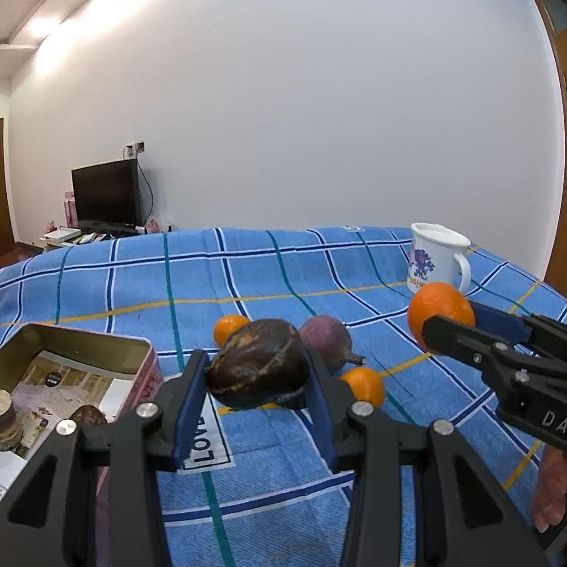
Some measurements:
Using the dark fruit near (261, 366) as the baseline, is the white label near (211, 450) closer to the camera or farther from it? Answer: Farther.
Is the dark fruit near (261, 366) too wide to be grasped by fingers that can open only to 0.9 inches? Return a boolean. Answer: True
